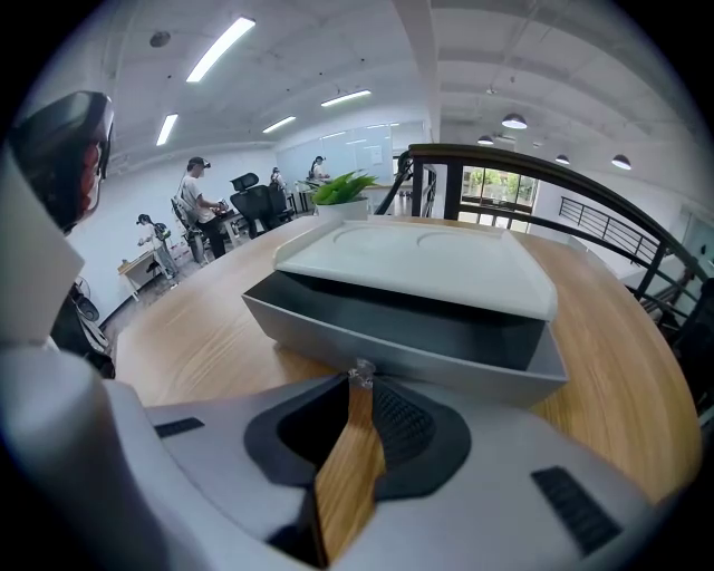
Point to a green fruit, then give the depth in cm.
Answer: not visible
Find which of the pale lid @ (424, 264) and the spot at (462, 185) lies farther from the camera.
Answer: the spot at (462, 185)
